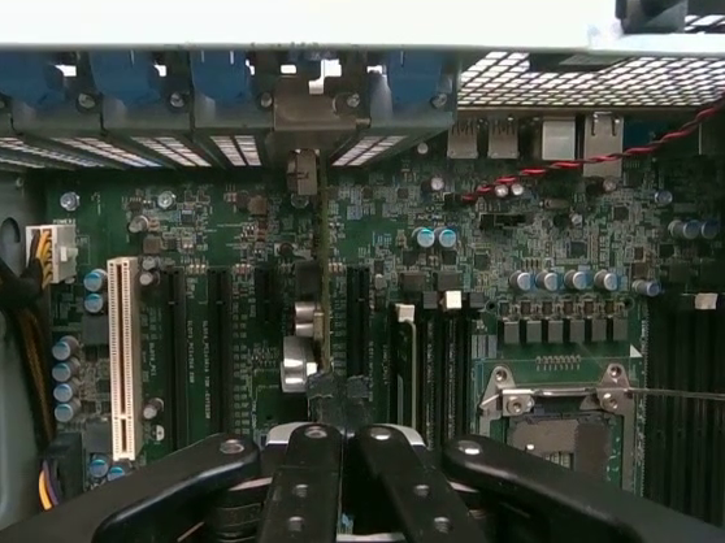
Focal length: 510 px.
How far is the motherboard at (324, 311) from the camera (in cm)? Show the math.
Physical size ≈ 27.6 cm
Edge pixels: (51, 308), (647, 315)
Size in the image = √((647 - 51)² + (315 - 308)²) = 596 px
Distance = focal length × physical size / size in the image = 510 × 27.6 / 596 = 23.6 cm
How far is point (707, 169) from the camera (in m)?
0.24
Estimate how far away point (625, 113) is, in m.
0.20
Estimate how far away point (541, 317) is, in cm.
23.6
